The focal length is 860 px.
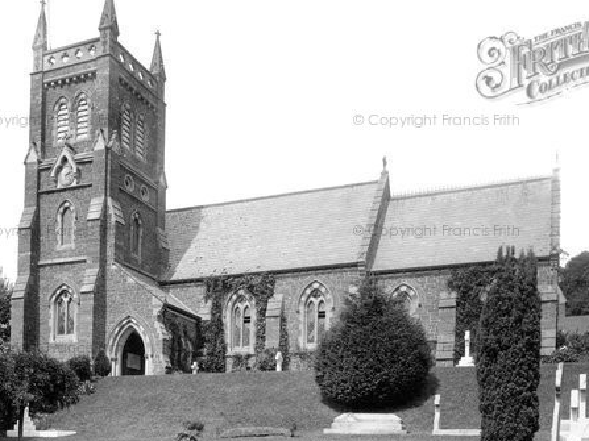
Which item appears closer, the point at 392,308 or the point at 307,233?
the point at 392,308

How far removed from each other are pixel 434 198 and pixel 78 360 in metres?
20.1

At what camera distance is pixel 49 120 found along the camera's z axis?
45.9 metres

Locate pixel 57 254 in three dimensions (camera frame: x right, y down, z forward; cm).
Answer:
(-1225, 177, 4372)

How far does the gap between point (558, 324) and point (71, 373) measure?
23120mm

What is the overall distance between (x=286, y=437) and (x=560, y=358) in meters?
15.6

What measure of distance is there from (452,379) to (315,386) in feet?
17.5

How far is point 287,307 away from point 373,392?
13320 mm

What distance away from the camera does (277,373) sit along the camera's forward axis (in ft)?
118

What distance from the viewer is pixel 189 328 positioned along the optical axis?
144ft

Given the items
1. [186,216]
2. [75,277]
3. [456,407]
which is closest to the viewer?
[456,407]

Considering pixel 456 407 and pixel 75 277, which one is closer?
pixel 456 407

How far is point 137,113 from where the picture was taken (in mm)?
47758

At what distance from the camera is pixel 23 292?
42.7 meters

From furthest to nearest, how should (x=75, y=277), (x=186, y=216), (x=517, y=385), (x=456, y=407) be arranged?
(x=186, y=216) → (x=75, y=277) → (x=456, y=407) → (x=517, y=385)

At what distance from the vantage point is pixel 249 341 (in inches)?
1743

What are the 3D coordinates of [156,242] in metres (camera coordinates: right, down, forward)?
(-7.87, 1.27, 48.37)

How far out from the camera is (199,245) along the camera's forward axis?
4859cm

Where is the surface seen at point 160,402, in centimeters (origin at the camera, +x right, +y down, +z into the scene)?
(-540, 731, 3411)

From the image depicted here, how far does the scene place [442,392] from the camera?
31.6 m

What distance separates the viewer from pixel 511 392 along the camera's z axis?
65.7 feet

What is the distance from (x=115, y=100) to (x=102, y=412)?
18.1 metres

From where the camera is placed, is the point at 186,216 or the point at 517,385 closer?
the point at 517,385
